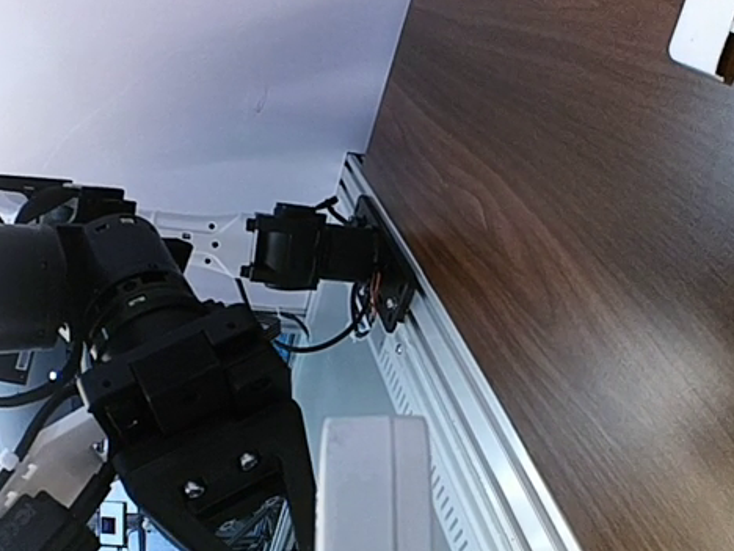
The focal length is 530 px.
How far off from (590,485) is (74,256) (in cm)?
29.6

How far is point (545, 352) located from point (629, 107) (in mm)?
161

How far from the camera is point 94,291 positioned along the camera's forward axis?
0.667ft

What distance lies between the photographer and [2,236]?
0.587 feet

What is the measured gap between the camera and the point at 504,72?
0.396 metres

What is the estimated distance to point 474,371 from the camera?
1.312 ft

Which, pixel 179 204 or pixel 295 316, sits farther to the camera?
pixel 295 316

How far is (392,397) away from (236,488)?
14.77 inches

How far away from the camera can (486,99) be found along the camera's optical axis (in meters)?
0.418

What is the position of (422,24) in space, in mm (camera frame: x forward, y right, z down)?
(550, 63, -281)

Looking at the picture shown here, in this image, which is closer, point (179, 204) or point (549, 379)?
point (549, 379)

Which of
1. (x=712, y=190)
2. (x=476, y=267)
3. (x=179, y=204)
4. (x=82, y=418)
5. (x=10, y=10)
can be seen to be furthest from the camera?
(x=179, y=204)

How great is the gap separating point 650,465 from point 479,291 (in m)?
0.204

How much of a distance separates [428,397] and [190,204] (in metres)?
0.457

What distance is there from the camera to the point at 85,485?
0.167 m

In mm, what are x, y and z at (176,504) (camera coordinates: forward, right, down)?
(150, -60, 72)

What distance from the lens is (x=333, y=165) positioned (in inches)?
29.37

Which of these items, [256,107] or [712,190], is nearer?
[712,190]

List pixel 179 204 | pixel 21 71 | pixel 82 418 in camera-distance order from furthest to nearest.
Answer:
pixel 179 204
pixel 21 71
pixel 82 418

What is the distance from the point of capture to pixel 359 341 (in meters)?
0.634

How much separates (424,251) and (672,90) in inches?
11.64

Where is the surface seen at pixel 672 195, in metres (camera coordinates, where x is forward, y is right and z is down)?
(0.240, 0.156, -0.042)

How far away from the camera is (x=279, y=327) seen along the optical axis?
84.9cm
